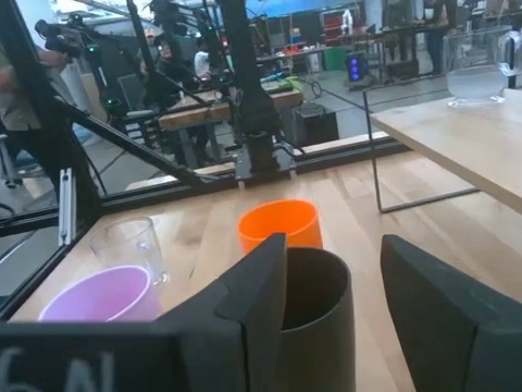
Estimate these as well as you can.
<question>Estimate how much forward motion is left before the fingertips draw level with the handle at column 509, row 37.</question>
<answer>32.4 cm.</answer>
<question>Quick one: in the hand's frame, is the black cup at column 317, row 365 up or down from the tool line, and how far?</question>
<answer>Down: 8.8 cm.</answer>
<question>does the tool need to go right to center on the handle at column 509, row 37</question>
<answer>Yes.</answer>
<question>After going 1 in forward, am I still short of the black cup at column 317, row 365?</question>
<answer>Yes.</answer>
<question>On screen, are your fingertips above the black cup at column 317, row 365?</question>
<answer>Yes.</answer>
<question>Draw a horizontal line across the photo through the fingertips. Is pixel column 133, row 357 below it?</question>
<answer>Yes.</answer>
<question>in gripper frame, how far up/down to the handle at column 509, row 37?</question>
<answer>Up: 8.4 cm.</answer>
